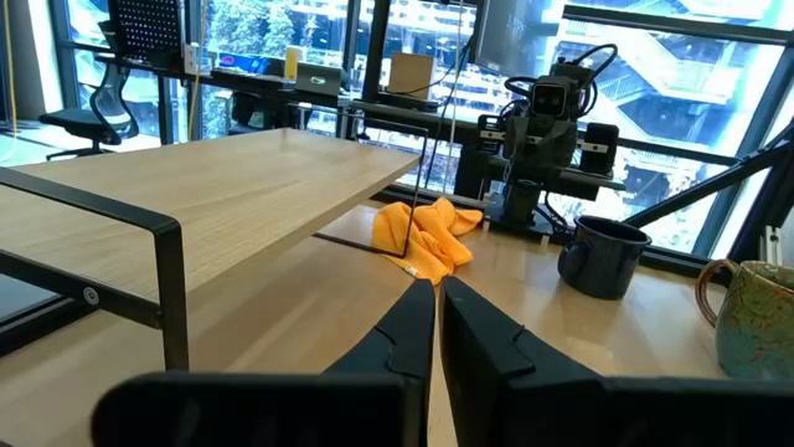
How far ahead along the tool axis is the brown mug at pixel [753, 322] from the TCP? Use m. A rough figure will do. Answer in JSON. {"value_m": 0.24}
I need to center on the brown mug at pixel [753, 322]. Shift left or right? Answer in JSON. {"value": "right"}
